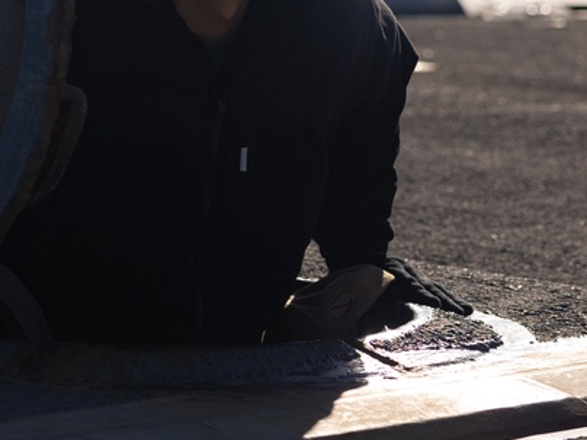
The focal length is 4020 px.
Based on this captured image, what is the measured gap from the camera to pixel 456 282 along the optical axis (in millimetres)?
10134

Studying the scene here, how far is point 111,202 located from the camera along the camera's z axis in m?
7.99

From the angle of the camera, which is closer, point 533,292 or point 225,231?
point 225,231

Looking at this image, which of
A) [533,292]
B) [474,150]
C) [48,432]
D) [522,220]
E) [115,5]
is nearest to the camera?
[48,432]

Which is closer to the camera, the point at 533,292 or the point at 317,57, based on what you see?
the point at 317,57

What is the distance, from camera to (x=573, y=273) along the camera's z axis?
10654 millimetres

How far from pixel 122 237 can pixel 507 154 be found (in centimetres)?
786

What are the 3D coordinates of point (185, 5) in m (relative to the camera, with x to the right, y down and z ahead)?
(-0.22, -0.44, 8.31)

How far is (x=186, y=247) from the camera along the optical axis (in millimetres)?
8069

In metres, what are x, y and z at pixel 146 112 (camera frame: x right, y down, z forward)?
(-0.29, -0.21, 7.91)

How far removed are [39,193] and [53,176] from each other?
0.18 feet

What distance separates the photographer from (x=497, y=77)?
833 inches

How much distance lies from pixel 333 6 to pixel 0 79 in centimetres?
140

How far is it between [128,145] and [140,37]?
22 centimetres

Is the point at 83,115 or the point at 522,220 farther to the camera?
the point at 522,220

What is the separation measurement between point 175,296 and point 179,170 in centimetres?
26

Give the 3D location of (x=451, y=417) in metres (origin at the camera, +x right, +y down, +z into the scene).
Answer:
(0.28, 0.35, 7.07)

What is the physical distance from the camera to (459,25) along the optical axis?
2709 cm

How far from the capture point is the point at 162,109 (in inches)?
312

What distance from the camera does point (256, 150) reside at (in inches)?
320

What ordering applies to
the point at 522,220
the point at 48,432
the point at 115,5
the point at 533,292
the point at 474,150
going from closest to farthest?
the point at 48,432 → the point at 115,5 → the point at 533,292 → the point at 522,220 → the point at 474,150

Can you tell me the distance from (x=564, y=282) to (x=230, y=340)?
2302mm

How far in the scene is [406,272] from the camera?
912 centimetres
